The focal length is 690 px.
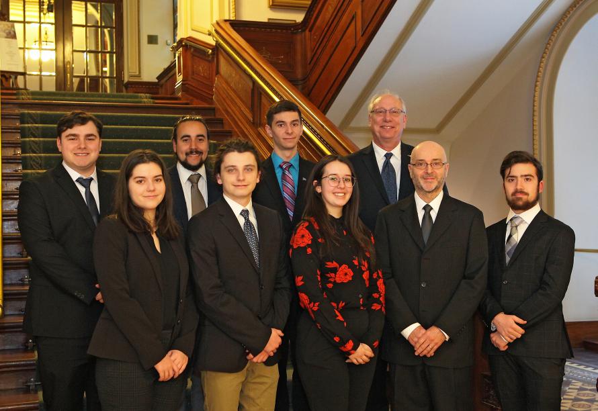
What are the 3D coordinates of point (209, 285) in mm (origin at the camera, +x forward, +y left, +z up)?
(2609, 338, -302)

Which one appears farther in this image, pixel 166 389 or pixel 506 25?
pixel 506 25

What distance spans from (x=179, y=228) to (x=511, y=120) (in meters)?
4.30

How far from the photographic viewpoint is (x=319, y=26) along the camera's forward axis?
6.75 metres

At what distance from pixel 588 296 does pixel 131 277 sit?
15.8ft

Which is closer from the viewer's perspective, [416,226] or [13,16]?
[416,226]

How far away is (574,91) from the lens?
582cm

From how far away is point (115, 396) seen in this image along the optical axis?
2.41 m

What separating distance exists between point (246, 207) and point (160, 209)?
0.37 meters

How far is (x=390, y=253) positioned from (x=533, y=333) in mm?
661

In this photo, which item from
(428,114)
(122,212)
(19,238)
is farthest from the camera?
(428,114)

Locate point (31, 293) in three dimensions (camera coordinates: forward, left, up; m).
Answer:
(2.77, 1.07, -0.35)

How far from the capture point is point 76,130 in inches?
113

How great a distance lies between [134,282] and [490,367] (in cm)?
154

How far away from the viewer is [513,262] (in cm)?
291

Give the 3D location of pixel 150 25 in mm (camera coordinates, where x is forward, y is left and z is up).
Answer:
(10766, 2321, 2815)

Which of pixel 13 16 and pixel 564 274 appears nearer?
pixel 564 274

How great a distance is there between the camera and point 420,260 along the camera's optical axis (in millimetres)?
2879

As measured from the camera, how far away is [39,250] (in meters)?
2.67

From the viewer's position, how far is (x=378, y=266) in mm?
2863

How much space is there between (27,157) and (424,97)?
11.2 feet

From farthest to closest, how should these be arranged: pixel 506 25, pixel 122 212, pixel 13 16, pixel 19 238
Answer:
1. pixel 13 16
2. pixel 506 25
3. pixel 19 238
4. pixel 122 212

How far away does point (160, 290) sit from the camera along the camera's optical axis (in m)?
2.49
